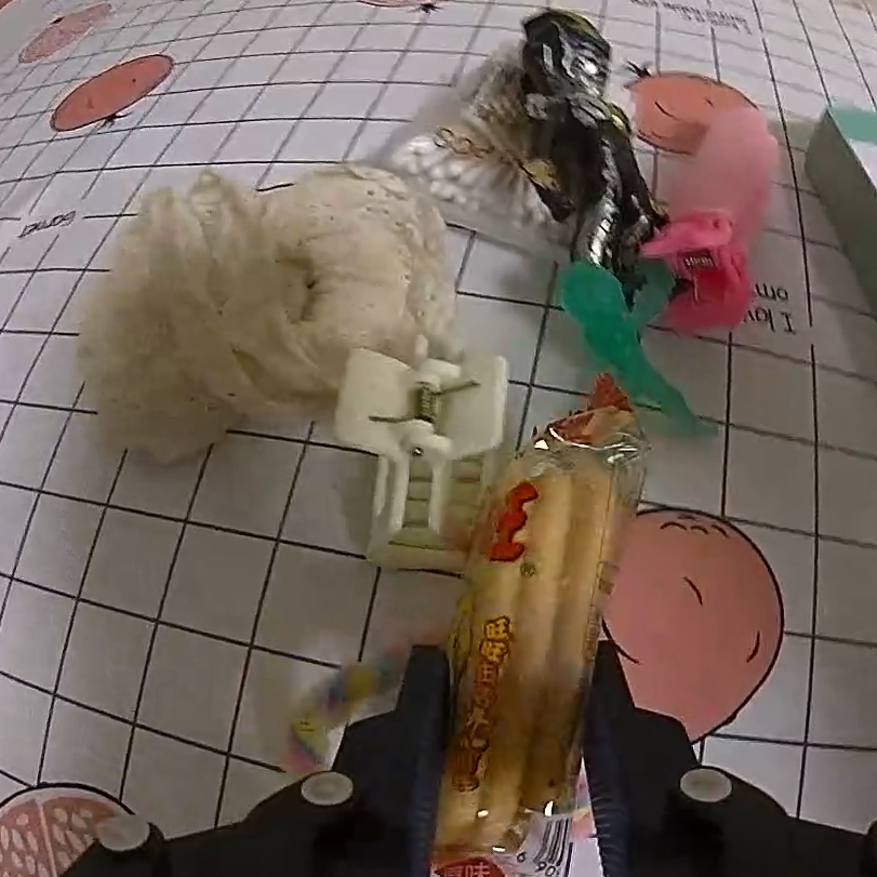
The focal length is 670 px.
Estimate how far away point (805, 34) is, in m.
0.28
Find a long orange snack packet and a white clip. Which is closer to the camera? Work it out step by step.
Long orange snack packet: pixel (544, 585), depth ~ 11.0 cm
White clip: pixel (421, 442), depth ~ 13.8 cm
Comparison: 11.0 < 13.8
Answer: long orange snack packet
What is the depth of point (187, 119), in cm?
24.1
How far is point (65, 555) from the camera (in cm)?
16.6
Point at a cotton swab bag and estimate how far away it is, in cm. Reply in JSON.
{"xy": [449, 168], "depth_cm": 19.1}
